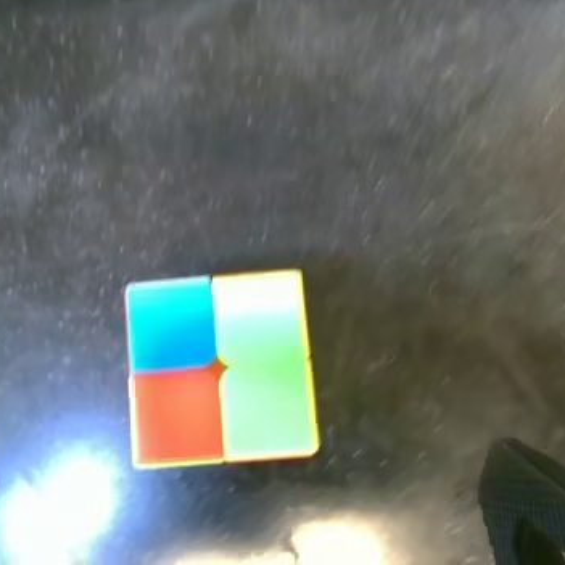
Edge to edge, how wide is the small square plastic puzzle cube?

approximately 4.9 cm

